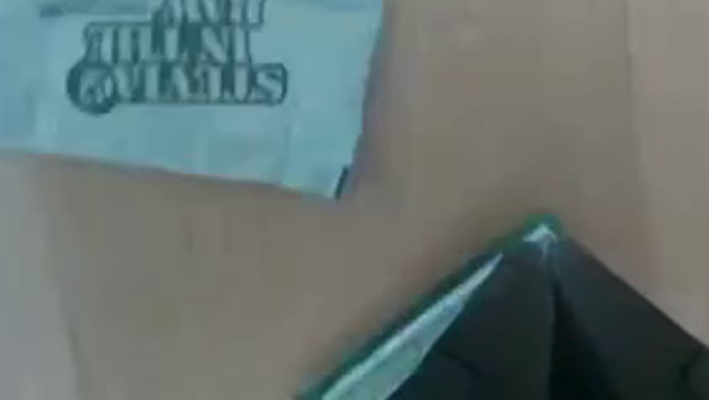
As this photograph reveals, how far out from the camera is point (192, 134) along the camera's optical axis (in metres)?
0.128

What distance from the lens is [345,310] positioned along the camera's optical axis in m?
0.132

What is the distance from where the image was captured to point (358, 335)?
133mm

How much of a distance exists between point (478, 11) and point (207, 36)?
4.1cm

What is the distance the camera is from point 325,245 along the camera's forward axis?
130 mm

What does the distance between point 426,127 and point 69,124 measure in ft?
0.179

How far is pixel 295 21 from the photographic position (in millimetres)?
123

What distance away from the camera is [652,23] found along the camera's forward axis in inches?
4.65

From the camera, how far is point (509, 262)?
92 mm

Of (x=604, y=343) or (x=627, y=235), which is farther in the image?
(x=627, y=235)

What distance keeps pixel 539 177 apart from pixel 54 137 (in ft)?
0.246

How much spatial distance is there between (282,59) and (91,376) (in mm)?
60

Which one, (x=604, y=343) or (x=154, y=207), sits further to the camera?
(x=154, y=207)

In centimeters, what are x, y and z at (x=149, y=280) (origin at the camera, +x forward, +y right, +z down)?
(13.5, -3.2, 1.2)

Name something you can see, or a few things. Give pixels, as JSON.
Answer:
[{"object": "green sachet", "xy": [406, 368]}]

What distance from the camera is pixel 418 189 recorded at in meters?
0.127

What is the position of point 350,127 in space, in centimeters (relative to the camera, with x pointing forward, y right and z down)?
(12.5, 0.0, -1.1)

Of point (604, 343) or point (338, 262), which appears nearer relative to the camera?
point (604, 343)
